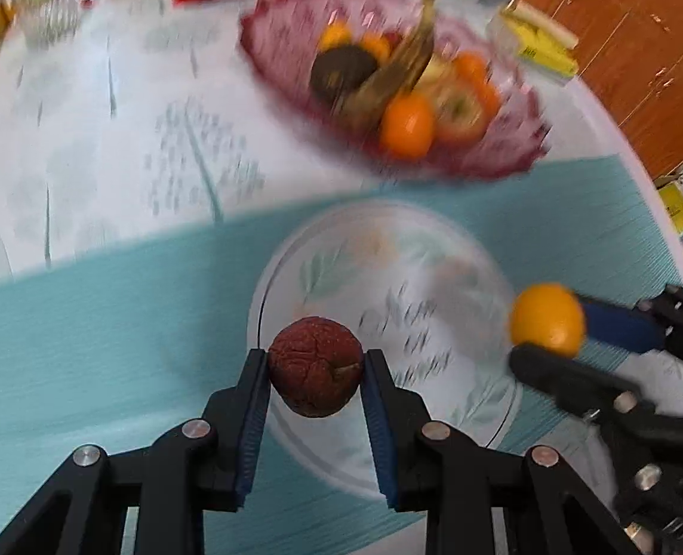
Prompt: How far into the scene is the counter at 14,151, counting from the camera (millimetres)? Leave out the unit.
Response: 209

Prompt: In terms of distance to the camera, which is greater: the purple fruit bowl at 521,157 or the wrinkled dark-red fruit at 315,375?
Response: purple fruit bowl

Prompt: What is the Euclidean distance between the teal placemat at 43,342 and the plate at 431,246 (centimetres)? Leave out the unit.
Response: 28.1

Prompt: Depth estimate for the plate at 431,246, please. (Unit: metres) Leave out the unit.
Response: 0.272

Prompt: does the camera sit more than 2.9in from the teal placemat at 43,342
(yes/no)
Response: Yes

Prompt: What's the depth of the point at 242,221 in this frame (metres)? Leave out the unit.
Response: 0.240

